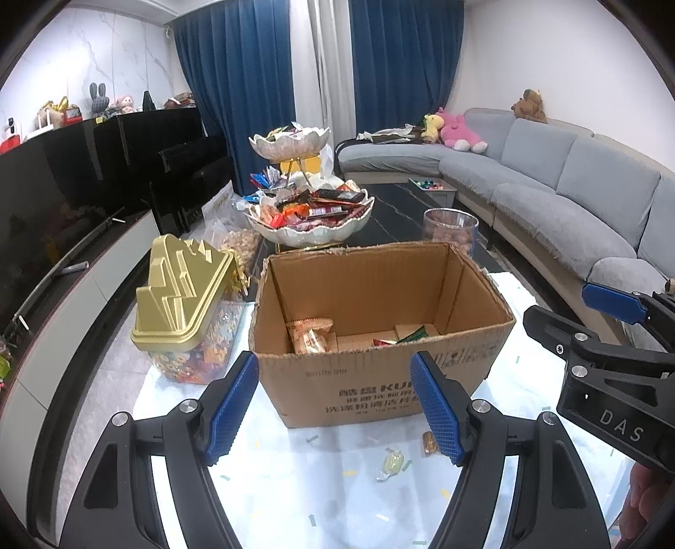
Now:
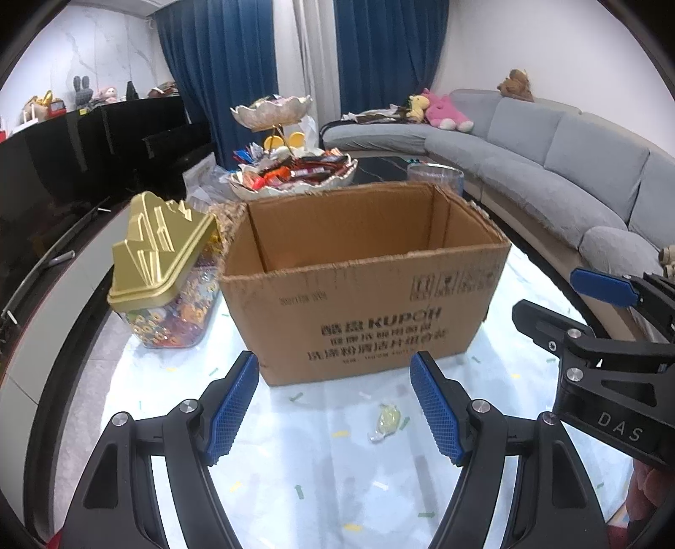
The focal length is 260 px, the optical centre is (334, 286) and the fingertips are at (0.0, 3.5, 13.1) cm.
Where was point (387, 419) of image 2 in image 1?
[391, 462]
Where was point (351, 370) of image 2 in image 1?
[363, 418]
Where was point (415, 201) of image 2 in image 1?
[430, 259]
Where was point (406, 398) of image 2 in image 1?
[410, 443]
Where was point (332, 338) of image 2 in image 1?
[348, 398]
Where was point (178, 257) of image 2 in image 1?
[201, 303]
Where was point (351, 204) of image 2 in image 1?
[369, 263]
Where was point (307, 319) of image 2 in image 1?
[328, 385]
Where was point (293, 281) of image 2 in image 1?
[318, 361]
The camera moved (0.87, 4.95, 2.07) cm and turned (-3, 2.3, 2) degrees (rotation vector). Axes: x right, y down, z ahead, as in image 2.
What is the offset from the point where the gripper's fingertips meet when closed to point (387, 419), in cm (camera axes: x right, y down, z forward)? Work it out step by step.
In image 1: (391, 462)
Lens distortion: too large to triangulate
Estimated depth ≈ 22.0 cm
Right of the camera ≈ 5.0 cm
Down from the camera ≈ 12.6 cm
From the fingertips = (right, down, depth) - fingertips = (5.0, 12.6, 22.0) - (0.0, 3.5, 13.1) = (5.0, 9.1, 8.9) cm
Is that point where the fingertips would close? no
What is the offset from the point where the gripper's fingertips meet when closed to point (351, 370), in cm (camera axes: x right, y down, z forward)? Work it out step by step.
In image 1: (363, 418)
Lens distortion: too large to triangulate
Estimated depth ≈ 25.3 cm
Right of the camera ≈ 1.7 cm
Down from the camera ≈ 8.4 cm
From the fingertips = (right, down, depth) - fingertips = (1.7, 8.4, 25.3) - (0.0, 3.5, 13.1) = (1.7, 4.9, 12.2) cm
Is that point where the fingertips would close? no
